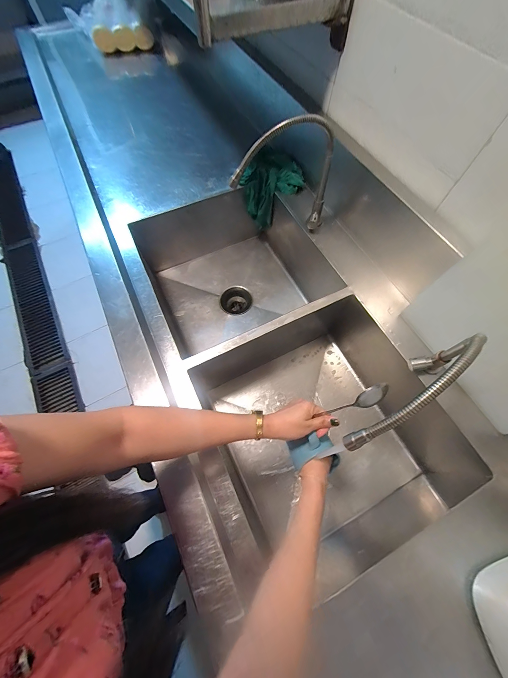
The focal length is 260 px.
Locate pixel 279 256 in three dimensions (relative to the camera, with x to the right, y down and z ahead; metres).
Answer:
(0.093, -0.307, 0.973)

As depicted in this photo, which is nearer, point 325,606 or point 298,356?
point 325,606

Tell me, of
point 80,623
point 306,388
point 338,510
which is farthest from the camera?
point 306,388

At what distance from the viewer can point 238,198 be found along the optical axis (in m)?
0.800

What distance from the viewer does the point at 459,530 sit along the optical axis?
449 millimetres

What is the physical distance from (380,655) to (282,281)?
852 mm

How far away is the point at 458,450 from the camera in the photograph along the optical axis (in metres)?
0.635

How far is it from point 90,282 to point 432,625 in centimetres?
197.9

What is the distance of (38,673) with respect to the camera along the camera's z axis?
165 millimetres

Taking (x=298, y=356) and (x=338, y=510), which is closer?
(x=338, y=510)

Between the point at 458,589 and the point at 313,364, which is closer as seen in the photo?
the point at 458,589

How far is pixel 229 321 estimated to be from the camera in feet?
2.827

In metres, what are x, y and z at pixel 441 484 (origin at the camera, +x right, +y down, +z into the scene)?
(0.453, 0.352, 0.636)

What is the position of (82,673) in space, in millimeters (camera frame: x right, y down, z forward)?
(-119, 233, 185)

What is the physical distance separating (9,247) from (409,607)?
2353mm

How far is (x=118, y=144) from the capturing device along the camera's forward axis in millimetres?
1282

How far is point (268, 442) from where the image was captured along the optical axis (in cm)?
71.1

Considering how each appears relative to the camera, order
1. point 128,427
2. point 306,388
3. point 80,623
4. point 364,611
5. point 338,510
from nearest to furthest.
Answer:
point 80,623, point 128,427, point 364,611, point 338,510, point 306,388

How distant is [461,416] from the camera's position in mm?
536

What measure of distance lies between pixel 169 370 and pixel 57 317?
1.494m

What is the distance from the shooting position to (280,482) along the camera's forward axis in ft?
2.206

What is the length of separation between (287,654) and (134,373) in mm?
469

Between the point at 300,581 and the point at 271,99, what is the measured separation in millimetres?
1054
